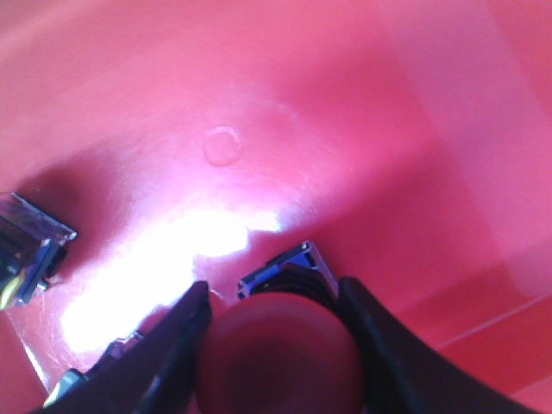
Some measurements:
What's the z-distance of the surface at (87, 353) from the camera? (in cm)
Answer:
17.2
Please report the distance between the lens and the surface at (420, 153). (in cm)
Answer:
16.1
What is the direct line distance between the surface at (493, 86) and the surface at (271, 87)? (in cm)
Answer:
8.3
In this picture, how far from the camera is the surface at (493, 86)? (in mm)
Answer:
159
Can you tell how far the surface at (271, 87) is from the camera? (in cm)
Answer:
16.4
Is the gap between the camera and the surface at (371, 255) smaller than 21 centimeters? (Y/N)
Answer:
Y
